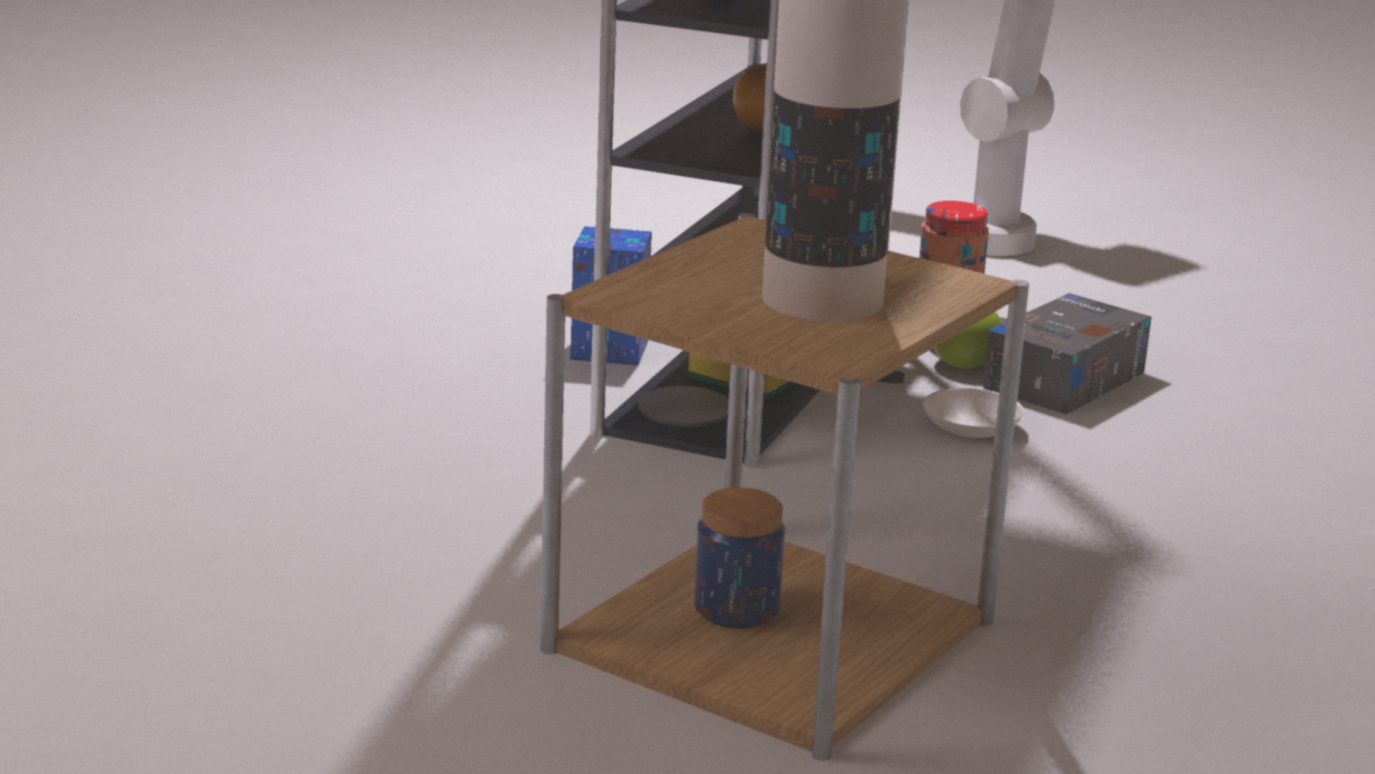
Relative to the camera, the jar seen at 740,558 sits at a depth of 165 cm.
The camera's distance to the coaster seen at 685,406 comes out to 209 cm.
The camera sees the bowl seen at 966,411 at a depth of 213 cm.
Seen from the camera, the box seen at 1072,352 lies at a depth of 213 cm.
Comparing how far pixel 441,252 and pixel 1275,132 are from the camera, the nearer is pixel 441,252.
